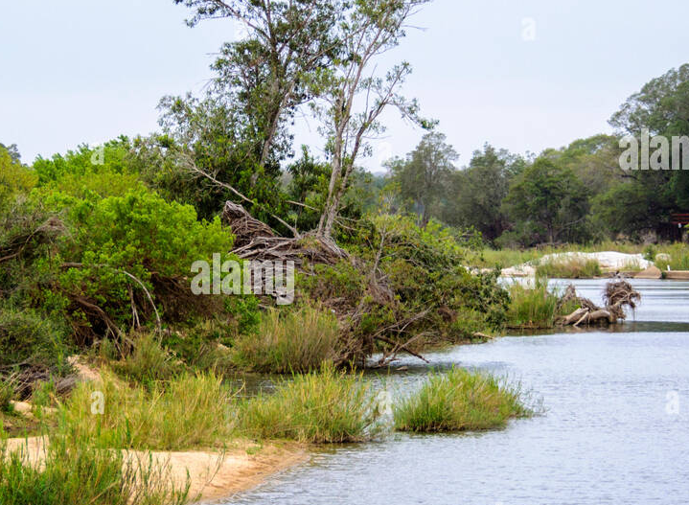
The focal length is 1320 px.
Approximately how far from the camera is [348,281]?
84.4ft

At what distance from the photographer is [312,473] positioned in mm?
14623

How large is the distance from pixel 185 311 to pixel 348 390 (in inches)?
264

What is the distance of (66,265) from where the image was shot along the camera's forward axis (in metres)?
21.9

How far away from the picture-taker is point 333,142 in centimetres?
3028

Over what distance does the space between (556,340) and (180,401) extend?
19496mm

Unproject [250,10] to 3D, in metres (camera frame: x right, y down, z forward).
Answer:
(-2.38, -6.10, 33.42)

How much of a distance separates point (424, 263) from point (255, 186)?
18.4ft

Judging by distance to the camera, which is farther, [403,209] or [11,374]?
[403,209]

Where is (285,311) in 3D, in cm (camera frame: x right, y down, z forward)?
(-114, 114, 2524)

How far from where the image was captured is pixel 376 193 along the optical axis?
30.0 meters

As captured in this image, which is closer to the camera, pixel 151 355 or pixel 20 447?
pixel 20 447

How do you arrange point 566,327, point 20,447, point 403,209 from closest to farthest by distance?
point 20,447 < point 403,209 < point 566,327

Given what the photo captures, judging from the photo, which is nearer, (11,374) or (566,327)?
(11,374)

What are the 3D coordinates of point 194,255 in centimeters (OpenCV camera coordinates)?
(-262, 5, 2285)

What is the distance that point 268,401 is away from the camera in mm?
17191

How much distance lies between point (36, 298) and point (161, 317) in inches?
99.7

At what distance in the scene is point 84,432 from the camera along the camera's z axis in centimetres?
1078

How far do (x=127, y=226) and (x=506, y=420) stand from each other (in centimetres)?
759

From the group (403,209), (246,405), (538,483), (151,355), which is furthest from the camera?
(403,209)

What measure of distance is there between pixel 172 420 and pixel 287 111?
61.6 ft

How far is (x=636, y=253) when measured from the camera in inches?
3173

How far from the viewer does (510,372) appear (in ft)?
82.5
